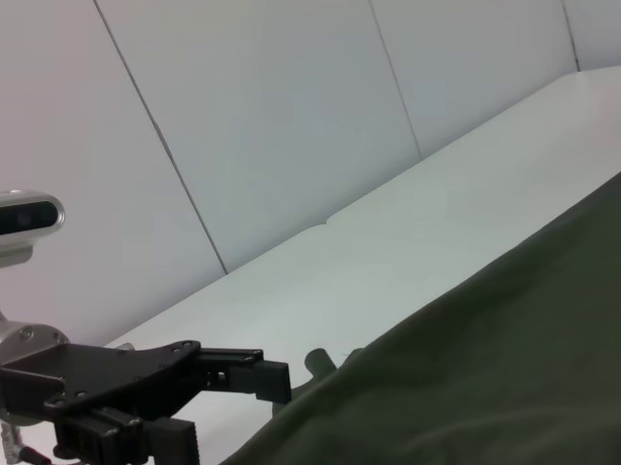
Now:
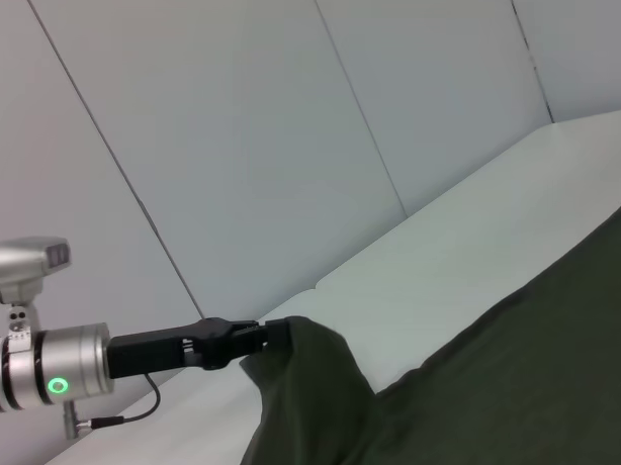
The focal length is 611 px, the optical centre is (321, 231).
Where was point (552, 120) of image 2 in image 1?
[578, 68]
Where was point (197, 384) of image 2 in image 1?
[206, 308]
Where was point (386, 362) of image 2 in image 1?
[394, 295]
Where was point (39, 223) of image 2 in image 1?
[56, 140]
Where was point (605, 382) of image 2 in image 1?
[610, 321]
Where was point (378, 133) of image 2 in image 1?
[399, 71]
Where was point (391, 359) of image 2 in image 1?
[399, 292]
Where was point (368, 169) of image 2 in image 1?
[387, 107]
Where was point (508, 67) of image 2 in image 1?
[538, 9]
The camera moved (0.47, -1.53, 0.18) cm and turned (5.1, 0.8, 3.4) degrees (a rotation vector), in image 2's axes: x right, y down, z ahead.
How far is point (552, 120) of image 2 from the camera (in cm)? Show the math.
Match in image 1: (578, 68)
Lens distortion: small
Without the rotation = (578, 68) rotated by (-5.1, -0.8, -3.4) degrees = (555, 112)
Parallax in y = 112 − 120 = -8 px, too small to triangulate
Depth by eye ≈ 118.2 cm
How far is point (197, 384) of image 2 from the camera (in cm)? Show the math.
Match in image 1: (206, 308)
Lens distortion: small
Without the rotation = (206, 308) rotated by (-5.1, -0.8, -3.4) degrees = (202, 371)
Parallax in y = 371 − 384 = -13 px
Pixels from centre = 371 − 231 = 140 px
Depth = (focal length × move down − pixels from centre × move ahead) / parallax = (611 × (-1.53) − 140 × 0.18) / (-13) = (-934.83 − 25.2) / (-13) = -960.03 / (-13) = 73.8 cm
